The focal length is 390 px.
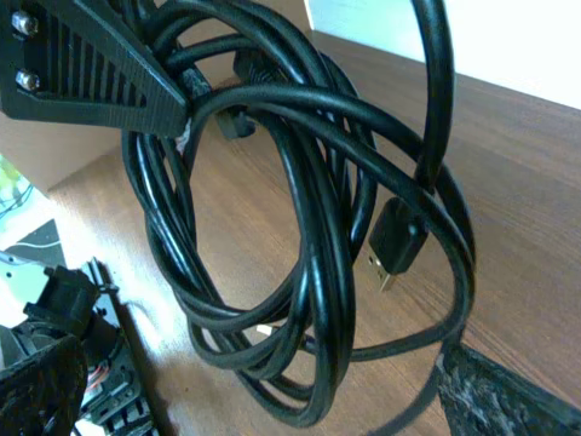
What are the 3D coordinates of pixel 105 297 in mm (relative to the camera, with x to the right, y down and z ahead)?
(-287, 123, 592)

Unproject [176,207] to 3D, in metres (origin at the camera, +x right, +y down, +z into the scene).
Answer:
(-0.050, -0.005, 0.170)

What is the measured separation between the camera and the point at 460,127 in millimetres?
666

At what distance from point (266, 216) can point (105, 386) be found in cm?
33.4

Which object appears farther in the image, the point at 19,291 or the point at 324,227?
the point at 19,291

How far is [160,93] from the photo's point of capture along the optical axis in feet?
0.438

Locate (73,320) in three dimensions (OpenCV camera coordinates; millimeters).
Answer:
(-246, 116, 428)

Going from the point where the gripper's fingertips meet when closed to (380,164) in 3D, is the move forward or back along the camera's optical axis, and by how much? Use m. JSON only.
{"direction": "forward", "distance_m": 0.020}

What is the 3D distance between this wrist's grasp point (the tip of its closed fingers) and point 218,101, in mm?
84

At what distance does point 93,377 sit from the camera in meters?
0.483

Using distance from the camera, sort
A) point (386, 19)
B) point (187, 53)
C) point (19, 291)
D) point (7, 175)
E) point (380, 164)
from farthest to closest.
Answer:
point (7, 175)
point (386, 19)
point (19, 291)
point (187, 53)
point (380, 164)

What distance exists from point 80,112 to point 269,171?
0.579m

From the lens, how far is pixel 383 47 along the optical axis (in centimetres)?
89.2

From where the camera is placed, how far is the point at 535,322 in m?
0.435

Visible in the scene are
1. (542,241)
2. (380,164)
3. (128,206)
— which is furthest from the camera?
(128,206)

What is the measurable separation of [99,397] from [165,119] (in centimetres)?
45.5

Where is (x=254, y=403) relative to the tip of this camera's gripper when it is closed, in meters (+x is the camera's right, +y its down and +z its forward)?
(-0.035, 0.179, 0.354)

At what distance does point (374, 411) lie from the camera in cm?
41.5

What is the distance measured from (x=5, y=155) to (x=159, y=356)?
1.987 ft

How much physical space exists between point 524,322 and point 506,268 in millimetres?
71

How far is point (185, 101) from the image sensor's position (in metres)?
0.135

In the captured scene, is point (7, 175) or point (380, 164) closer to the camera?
point (380, 164)

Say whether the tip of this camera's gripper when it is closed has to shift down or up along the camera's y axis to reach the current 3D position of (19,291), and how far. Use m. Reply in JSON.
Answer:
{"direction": "down", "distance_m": 0.043}

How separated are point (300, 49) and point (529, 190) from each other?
0.540 metres

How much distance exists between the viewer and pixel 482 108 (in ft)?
2.242

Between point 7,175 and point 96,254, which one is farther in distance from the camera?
point 7,175

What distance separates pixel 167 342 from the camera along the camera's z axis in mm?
535
